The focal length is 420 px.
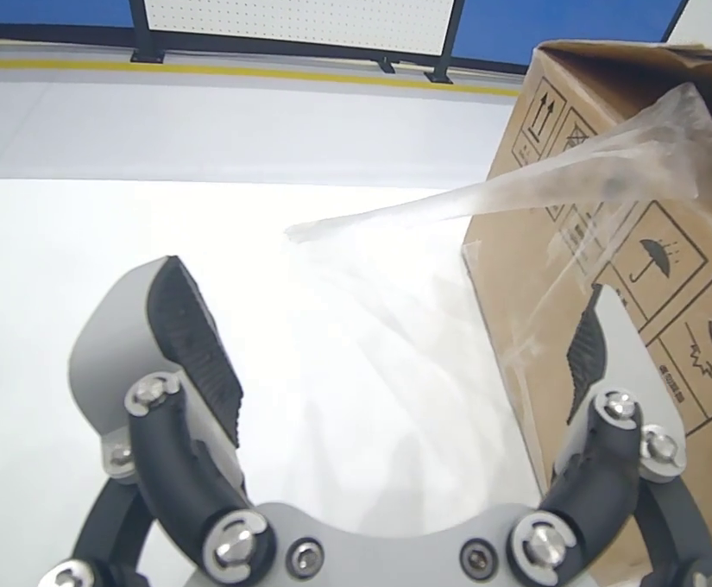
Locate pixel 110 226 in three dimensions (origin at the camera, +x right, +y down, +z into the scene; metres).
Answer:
(-0.181, -0.049, 0.311)

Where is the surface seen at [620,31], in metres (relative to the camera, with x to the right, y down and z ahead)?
(1.580, -1.575, 2.205)

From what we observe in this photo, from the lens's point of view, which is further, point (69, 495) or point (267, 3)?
point (267, 3)

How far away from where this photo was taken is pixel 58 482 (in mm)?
202

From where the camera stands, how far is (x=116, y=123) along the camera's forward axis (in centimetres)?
154.3

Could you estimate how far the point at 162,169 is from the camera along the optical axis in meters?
1.41

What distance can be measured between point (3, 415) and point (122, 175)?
53.36 inches

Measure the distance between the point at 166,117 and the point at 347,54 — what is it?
102.5 cm

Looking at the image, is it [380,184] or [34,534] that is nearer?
[34,534]

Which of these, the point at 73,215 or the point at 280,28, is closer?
the point at 73,215

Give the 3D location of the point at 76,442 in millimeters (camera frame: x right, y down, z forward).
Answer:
(-139, 74, 214)

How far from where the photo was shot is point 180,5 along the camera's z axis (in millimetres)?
1801

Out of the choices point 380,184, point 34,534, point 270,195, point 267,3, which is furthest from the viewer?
point 267,3

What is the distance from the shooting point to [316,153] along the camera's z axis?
1584mm

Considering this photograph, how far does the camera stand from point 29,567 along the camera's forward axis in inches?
7.06

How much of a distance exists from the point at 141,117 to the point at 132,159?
0.29 meters

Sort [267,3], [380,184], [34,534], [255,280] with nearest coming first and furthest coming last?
[34,534]
[255,280]
[380,184]
[267,3]

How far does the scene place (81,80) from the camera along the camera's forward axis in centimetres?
171.8

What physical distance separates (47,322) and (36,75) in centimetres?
206.4

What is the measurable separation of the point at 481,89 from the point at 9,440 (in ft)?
8.40

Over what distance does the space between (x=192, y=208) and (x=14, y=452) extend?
195 mm

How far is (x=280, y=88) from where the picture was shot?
1.91 metres

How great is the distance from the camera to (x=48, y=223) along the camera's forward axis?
306 mm
